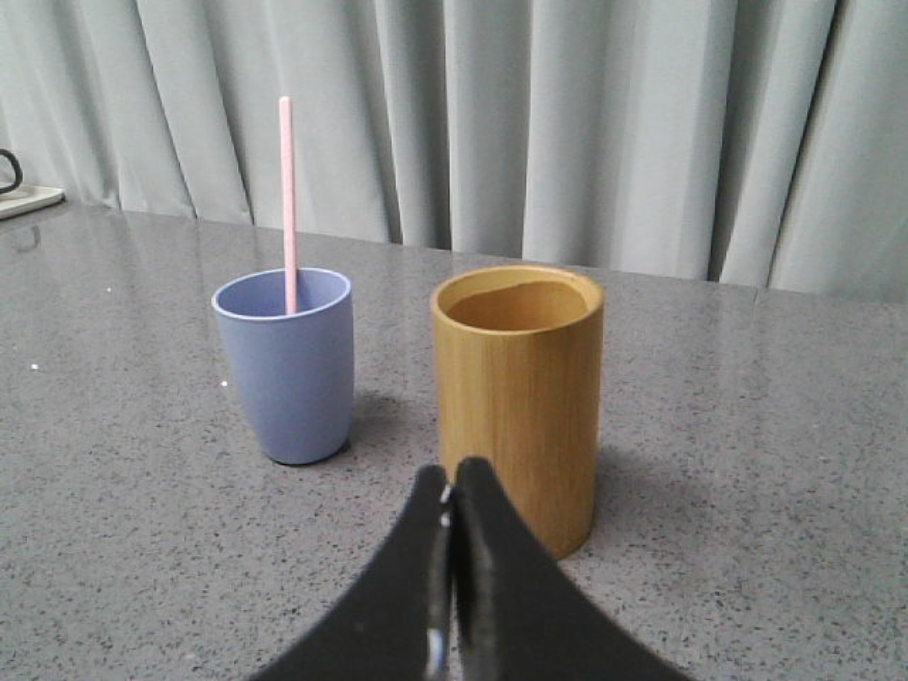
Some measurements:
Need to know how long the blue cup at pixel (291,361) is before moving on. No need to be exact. About 12 centimetres.
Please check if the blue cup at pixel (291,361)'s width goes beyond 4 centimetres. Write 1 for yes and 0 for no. 1
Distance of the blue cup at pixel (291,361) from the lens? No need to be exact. About 38 centimetres.
